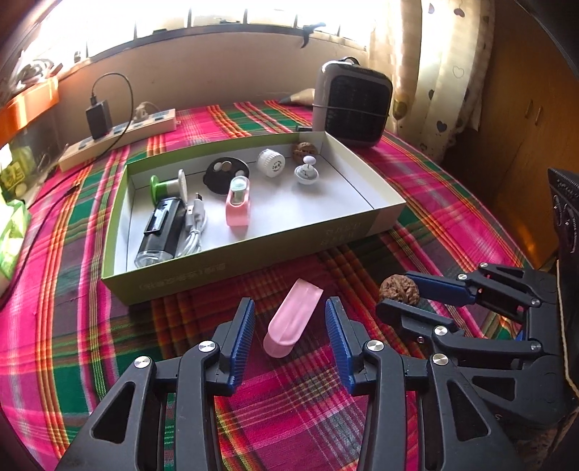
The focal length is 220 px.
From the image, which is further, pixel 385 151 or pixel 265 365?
pixel 385 151

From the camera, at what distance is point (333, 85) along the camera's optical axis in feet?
0.78

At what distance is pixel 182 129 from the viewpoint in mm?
321

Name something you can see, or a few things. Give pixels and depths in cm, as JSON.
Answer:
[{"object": "green-sided box", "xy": [232, 268], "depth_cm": 14.2}, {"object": "walnut", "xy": [399, 289], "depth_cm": 13.1}, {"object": "pink oblong case", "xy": [292, 319], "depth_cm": 11.5}]

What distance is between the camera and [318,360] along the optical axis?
12.2 centimetres

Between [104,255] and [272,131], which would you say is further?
[272,131]

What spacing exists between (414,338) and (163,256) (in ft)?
0.54

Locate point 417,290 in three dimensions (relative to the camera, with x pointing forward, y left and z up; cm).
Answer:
(12.9, -8.6, -3.0)

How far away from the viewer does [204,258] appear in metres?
0.12

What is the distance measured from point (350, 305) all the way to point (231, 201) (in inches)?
4.74

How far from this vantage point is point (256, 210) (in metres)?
0.20

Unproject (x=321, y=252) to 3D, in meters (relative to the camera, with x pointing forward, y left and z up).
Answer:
(0.175, -0.026, -0.005)

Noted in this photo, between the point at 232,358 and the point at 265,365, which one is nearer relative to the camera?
the point at 232,358

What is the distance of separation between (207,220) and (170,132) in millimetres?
261

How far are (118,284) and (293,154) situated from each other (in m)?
0.22

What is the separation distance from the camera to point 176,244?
0.501 ft

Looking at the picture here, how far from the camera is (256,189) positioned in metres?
0.22

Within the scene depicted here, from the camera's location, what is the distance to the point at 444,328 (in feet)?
0.30
